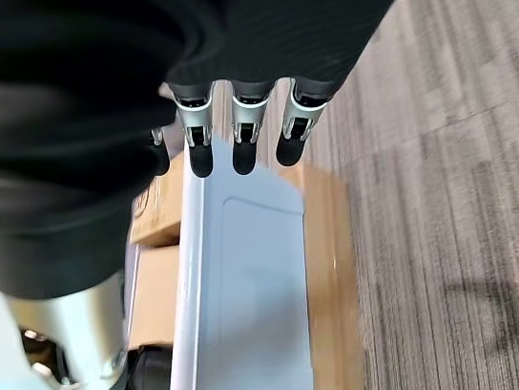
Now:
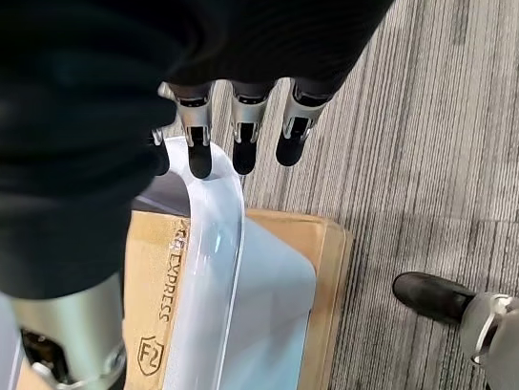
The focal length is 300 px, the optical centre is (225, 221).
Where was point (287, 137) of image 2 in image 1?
on the gripper
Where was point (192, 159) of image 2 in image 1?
on the gripper
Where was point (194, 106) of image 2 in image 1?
on the gripper
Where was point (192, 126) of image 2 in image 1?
on the gripper
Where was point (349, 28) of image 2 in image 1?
on the gripper
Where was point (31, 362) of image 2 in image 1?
on the gripper
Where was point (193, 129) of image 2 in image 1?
on the gripper
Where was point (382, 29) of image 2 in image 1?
hidden
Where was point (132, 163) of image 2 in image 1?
on the gripper
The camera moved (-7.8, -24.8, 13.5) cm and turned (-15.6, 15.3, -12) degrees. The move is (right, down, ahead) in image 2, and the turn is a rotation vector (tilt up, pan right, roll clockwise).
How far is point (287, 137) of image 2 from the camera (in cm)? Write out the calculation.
In image 1: it moves with the camera, so can't triangulate
Estimated depth ≈ 16.0 cm
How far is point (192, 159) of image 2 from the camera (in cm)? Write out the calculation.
In image 1: it moves with the camera, so can't triangulate
Estimated depth ≈ 16.0 cm
